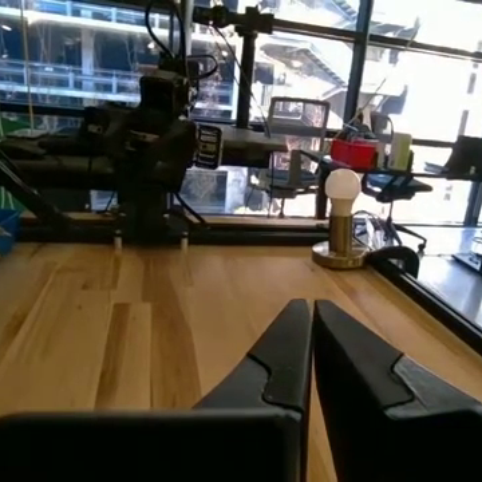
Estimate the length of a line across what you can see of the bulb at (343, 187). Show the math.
Real size ≈ 7.5 cm
Edge pixels: (343, 169), (343, 214)
Apparent size = 214 - 169 = 45 px
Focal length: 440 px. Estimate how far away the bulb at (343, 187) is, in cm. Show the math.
Distance from the camera = focal length × real size / apparent size = 440 × 7.5 / 45 = 73.3 cm
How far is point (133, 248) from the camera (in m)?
0.699
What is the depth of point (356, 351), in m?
0.076
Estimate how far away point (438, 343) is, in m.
0.516
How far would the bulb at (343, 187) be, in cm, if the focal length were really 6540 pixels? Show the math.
Distance from the camera = focal length × real size / apparent size = 6540 × 7.5 / 45 = 1090.0 cm
